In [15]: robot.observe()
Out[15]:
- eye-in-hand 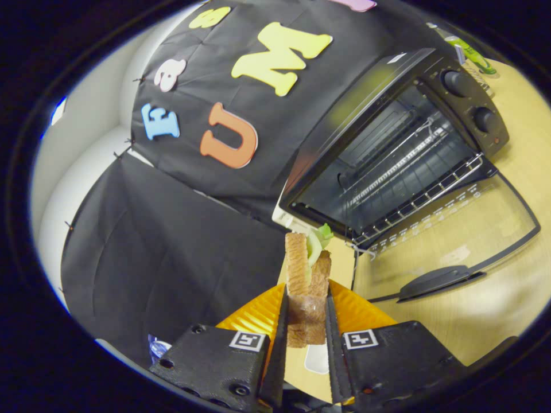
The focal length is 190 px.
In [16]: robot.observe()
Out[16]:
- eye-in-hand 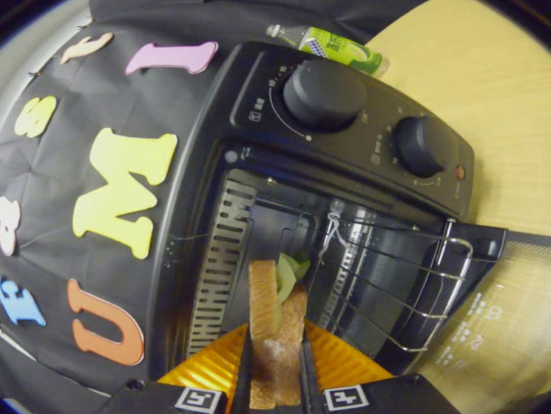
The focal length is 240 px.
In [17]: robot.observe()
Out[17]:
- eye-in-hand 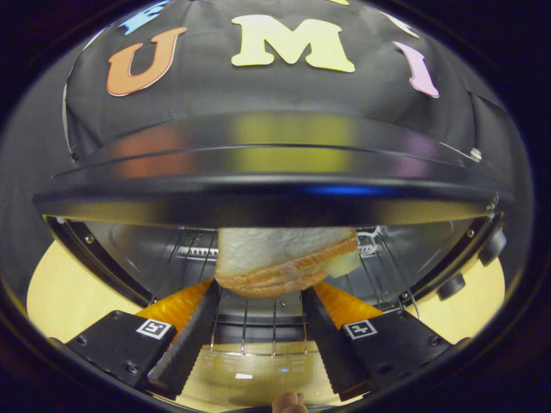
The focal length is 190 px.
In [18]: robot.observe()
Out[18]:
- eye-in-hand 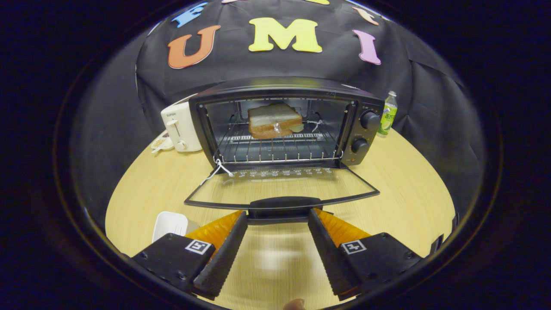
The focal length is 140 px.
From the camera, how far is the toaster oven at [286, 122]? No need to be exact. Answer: 27 cm
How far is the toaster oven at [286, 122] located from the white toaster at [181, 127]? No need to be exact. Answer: 26 cm
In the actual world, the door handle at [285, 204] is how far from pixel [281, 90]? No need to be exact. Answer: 16 cm
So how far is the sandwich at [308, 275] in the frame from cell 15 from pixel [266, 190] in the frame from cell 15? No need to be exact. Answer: 72 cm
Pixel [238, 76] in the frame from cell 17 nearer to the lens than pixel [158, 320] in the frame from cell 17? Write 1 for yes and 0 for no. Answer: 0
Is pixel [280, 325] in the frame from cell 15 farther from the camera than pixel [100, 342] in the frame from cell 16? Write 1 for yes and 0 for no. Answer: 0
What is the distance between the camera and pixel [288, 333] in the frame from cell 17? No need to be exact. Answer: 14 cm
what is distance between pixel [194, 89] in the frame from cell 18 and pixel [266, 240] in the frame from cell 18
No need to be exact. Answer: 71 cm
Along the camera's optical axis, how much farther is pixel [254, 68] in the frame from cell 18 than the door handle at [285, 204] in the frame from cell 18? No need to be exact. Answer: 33 cm
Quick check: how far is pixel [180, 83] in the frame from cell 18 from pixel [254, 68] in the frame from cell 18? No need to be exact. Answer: 38 cm
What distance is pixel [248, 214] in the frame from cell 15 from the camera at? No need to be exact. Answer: 97 cm
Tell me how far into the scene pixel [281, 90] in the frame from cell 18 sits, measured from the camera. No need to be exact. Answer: 16 cm
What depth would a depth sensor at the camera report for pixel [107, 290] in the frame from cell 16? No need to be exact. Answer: 47 cm
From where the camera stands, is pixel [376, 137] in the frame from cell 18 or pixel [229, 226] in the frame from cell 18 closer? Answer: pixel [229, 226] in the frame from cell 18
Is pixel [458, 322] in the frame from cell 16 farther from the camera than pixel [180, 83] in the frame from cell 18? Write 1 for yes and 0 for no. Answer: 0
